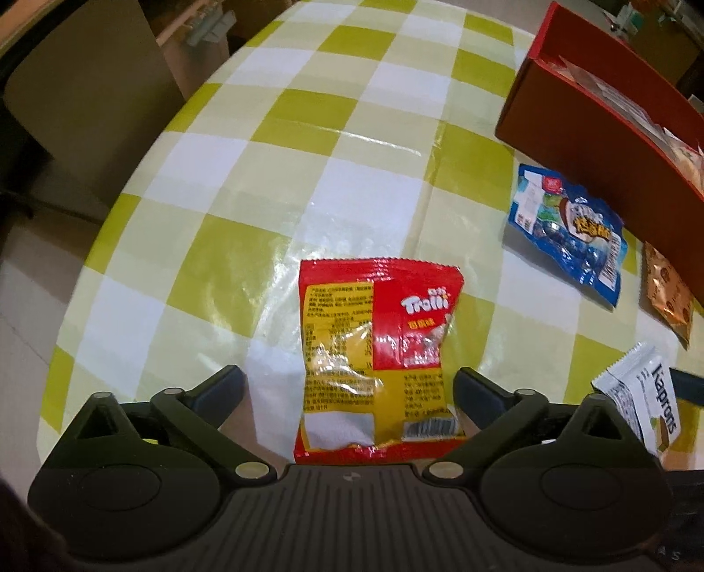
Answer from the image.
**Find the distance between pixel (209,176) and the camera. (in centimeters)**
17.6 cm

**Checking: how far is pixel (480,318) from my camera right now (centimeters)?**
15.5 cm

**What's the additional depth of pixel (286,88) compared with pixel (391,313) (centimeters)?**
5.8 cm

